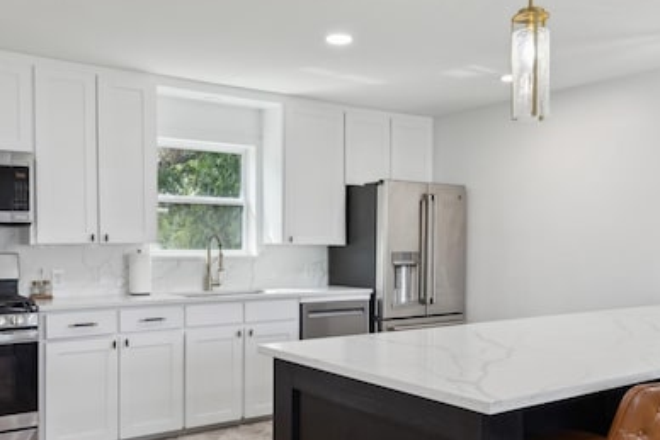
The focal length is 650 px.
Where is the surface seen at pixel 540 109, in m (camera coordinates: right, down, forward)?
(0.64, -0.34, 2.01)

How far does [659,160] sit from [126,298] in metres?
3.50

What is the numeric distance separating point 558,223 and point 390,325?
1.44m

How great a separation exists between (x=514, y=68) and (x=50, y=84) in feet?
9.61

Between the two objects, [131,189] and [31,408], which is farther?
[131,189]

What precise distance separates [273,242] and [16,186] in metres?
1.87

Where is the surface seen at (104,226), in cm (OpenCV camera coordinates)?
(-142, 4, 405)

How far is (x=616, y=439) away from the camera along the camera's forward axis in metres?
1.63

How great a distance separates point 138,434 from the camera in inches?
153

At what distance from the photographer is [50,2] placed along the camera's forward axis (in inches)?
118

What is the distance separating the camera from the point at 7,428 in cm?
343

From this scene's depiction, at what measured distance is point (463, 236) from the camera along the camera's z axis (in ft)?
17.6

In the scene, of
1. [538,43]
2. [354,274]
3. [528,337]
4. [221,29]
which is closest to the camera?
[538,43]

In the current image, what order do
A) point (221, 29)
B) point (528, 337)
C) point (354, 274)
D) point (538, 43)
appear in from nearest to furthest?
point (538, 43) < point (528, 337) < point (221, 29) < point (354, 274)

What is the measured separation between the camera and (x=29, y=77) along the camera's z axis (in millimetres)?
3800

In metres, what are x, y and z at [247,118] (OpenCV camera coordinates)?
(-0.65, -0.80, 5.07)

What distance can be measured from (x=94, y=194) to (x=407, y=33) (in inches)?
83.6

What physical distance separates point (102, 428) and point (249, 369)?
40.2 inches

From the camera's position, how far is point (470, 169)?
5.46 m

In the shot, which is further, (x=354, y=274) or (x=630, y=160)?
(x=354, y=274)

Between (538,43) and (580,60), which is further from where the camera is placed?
(580,60)

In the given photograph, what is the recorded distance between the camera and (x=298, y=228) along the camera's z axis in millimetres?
4960

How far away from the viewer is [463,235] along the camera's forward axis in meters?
5.37
